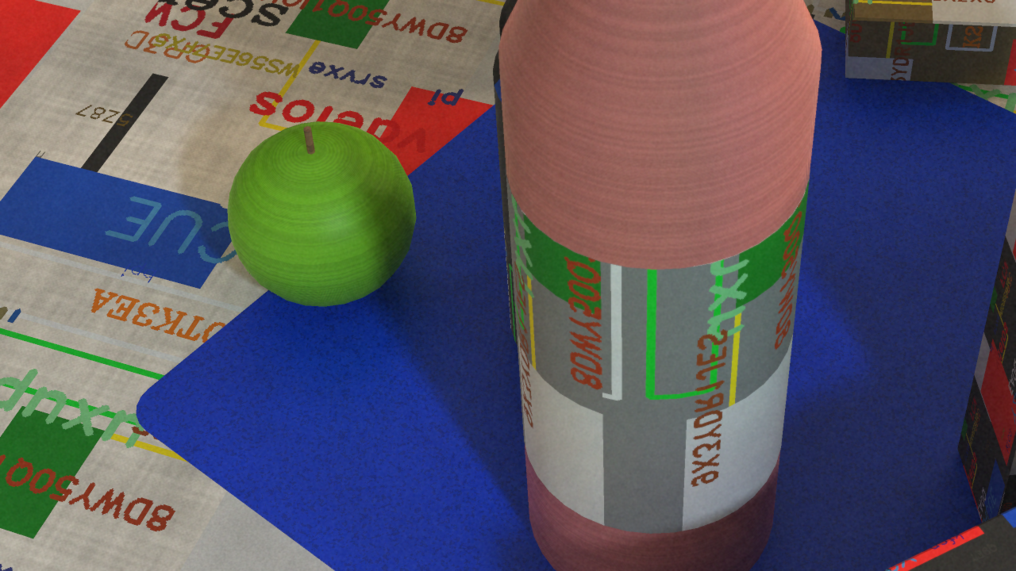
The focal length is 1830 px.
distance the point at 304,272 and the point at 697,476
[A] 13 inches [B] 6 inches
=> [B]
Camera-to-point at 697,476 range?
[A] 10 inches [B] 20 inches [C] 39 inches
=> [B]
Which one is less deep in the scene, the point at 239,249 or the point at 702,343?
[A] the point at 702,343 [B] the point at 239,249
=> [A]
Between the point at 929,143 and the point at 698,169, what's the distance?
[A] 23 inches [B] 46 inches [C] 11 inches [D] 93 inches
=> [C]
